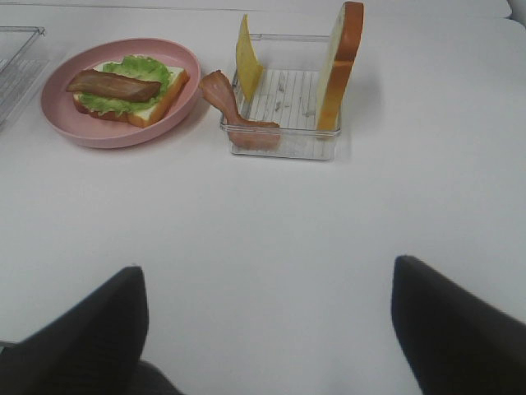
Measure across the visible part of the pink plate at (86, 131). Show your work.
True size ≈ 19.8 cm
Edge pixels: (43, 113), (200, 74)
Size in pixels = √((200 − 43)² + (113 − 74)²) = 162 px
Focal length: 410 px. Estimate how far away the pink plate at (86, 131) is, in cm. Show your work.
Distance = focal length × true size / size in pixels = 410 × 19.8 / 162 = 50.1 cm
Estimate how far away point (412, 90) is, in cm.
54.2
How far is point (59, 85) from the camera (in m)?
0.550
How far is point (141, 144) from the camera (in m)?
0.500
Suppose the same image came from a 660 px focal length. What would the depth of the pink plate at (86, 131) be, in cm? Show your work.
Distance = focal length × true size / size in pixels = 660 × 19.8 / 162 = 80.7 cm
